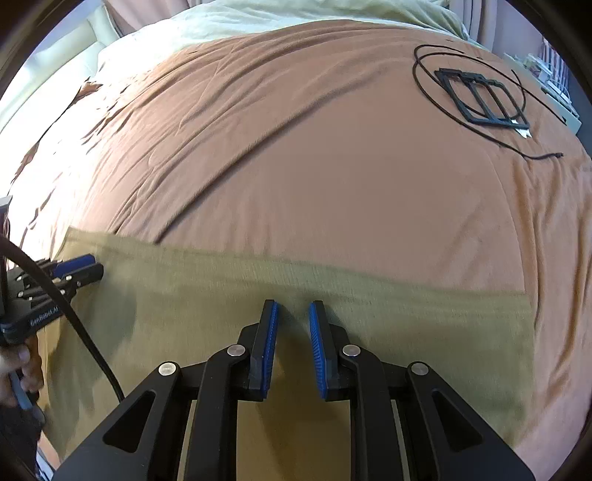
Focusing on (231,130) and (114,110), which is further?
(114,110)

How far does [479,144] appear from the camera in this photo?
0.146 m

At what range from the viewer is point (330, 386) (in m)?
0.069

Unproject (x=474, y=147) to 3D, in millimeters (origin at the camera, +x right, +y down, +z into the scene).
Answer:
(157, -90, 146)

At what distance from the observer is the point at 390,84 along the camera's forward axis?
0.189 meters

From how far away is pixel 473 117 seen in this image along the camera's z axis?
15.6cm

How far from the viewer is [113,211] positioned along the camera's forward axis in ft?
0.680

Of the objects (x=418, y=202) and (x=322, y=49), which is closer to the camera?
(x=418, y=202)

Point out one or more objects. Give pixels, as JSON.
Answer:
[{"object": "coiled black cable", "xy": [453, 116]}]

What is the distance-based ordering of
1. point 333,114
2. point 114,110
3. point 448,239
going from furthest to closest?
point 114,110 > point 333,114 > point 448,239

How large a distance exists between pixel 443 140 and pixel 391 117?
50 mm

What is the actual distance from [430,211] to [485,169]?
0.080 m

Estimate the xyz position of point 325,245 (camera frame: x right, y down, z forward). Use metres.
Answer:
(0.019, -0.003, 0.142)

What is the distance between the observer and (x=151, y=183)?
7.87 inches

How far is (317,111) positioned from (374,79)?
9.0 cm

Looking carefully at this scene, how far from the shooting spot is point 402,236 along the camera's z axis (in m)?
0.134

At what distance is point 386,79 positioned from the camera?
0.194m

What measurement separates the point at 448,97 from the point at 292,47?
0.231 meters
